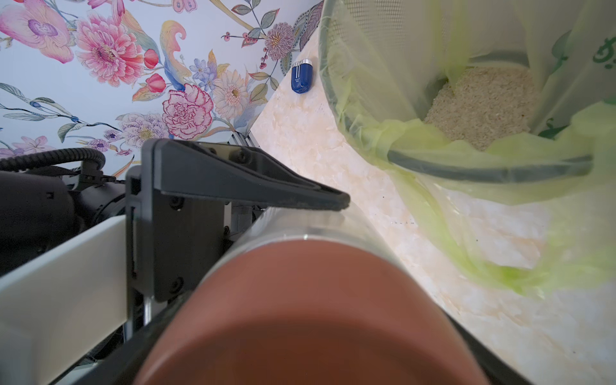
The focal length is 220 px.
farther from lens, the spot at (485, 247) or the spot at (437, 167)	spot at (485, 247)
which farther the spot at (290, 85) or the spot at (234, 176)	spot at (290, 85)
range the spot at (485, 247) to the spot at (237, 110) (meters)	0.653
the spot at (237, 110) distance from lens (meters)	0.663
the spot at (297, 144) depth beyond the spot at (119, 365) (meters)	0.480
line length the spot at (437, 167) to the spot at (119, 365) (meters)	0.159
